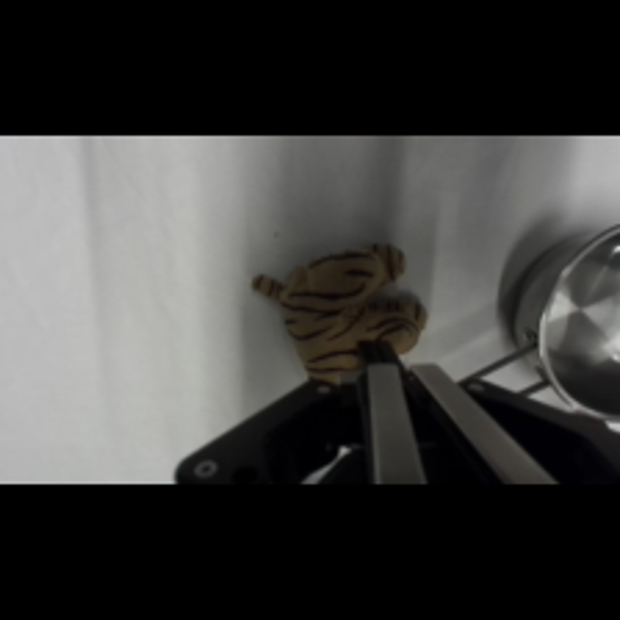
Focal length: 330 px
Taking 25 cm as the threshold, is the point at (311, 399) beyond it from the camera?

no

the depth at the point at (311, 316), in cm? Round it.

20 cm

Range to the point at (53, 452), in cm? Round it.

27 cm

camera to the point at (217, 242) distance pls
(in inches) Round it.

9 in

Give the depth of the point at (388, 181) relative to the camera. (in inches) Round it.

9 in

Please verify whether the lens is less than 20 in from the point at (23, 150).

yes

